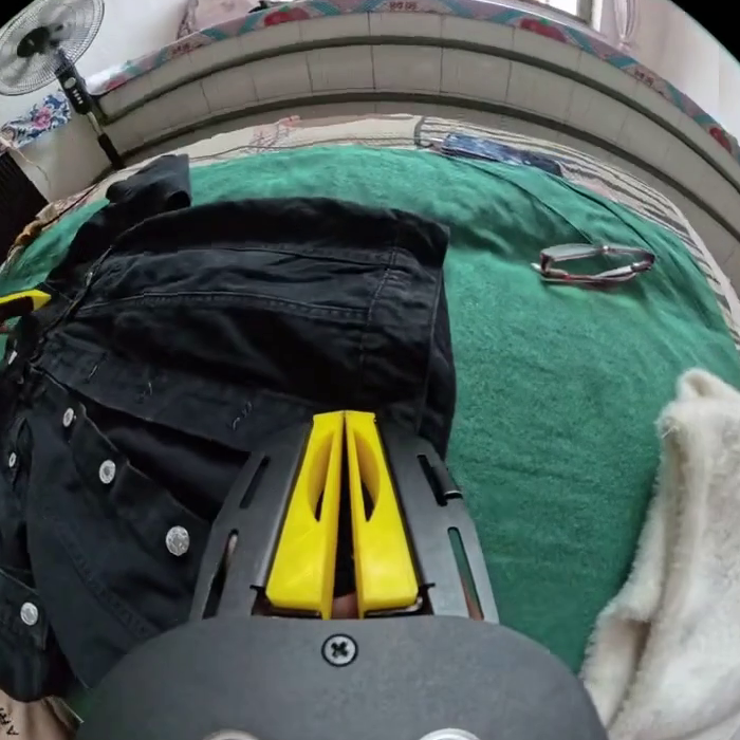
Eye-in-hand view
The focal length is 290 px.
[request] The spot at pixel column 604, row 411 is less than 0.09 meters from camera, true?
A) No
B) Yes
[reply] A) No
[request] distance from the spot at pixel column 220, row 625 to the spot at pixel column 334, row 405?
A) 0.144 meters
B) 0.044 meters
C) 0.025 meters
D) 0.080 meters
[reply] A) 0.144 meters
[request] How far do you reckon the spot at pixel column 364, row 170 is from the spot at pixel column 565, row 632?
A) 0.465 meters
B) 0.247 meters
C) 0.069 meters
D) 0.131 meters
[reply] A) 0.465 meters
